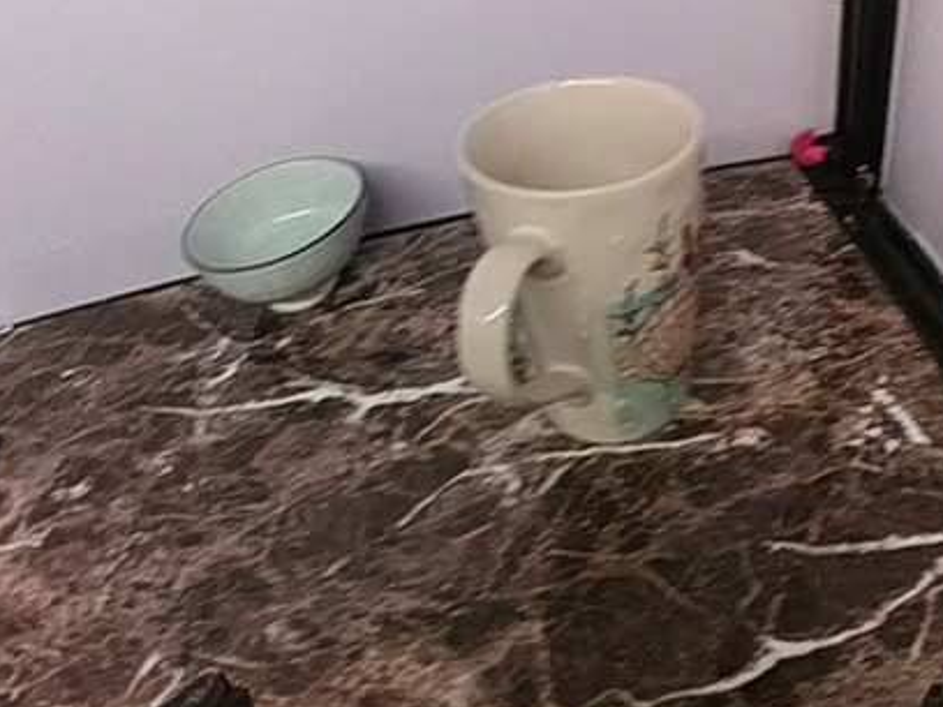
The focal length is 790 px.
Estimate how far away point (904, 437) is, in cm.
33.5
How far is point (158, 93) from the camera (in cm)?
43.2
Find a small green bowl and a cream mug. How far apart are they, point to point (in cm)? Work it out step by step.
Small green bowl: pixel (276, 225), depth ~ 45.5 cm
Cream mug: pixel (583, 262), depth ~ 27.3 cm
Difference in the image plane ~ 19.2 cm
Depth difference = 45.5 - 27.3 = 18.2 cm
Straight-line distance = sqrt(difference in the image plane**2 + depth difference**2) = sqrt(19.2**2 + 18.2**2) = 26.5 cm
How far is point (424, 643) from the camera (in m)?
0.289
